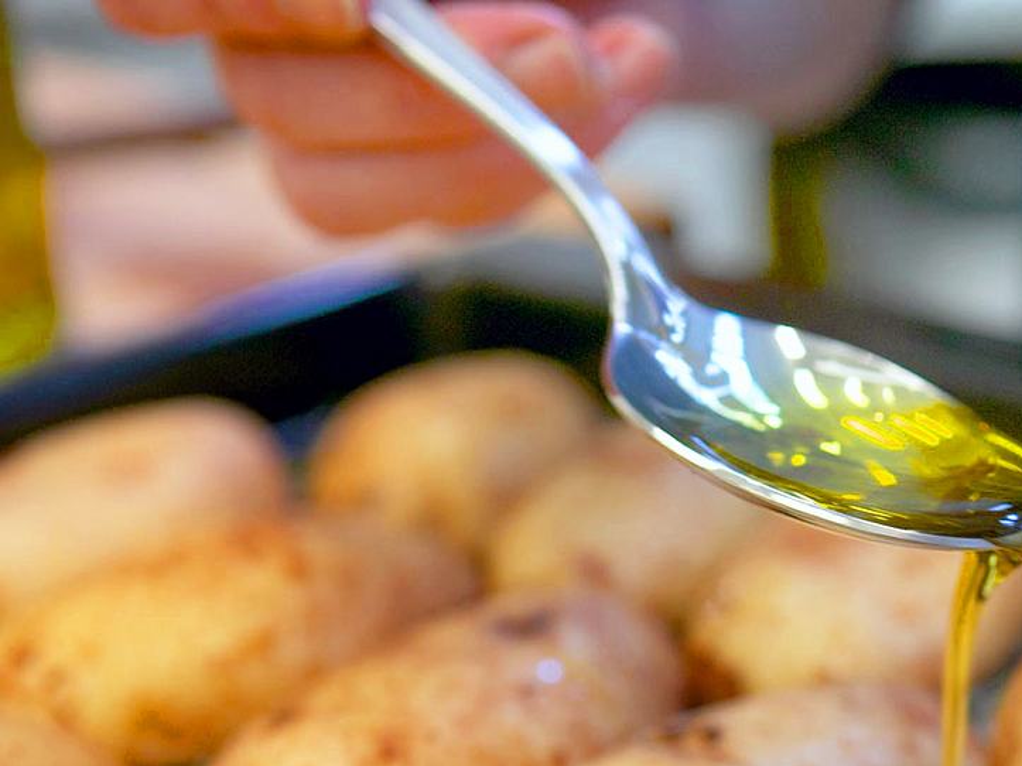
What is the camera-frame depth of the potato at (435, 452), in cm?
49.1
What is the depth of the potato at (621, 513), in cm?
46.1
